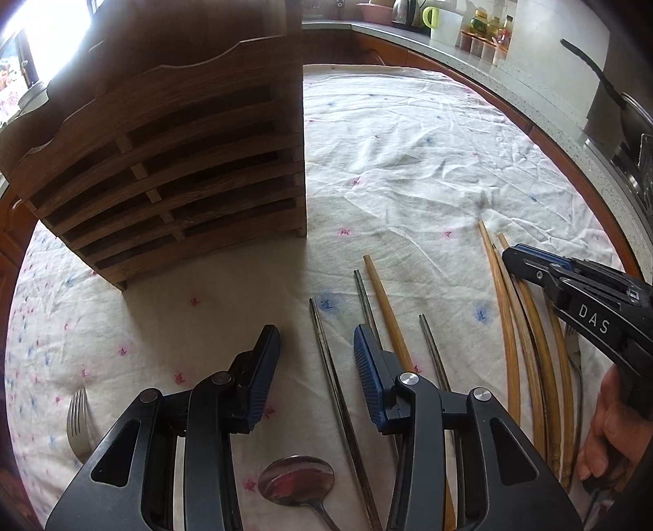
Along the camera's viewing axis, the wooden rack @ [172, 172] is 8.9 cm out.
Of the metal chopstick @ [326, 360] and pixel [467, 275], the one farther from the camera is pixel [467, 275].
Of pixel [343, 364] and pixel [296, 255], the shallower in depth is pixel [343, 364].
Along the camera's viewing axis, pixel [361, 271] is 14.2 cm out.
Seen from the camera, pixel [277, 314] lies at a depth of 13.0 cm.
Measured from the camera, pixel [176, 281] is 14.0 cm away.
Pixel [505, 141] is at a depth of 23.8 cm.
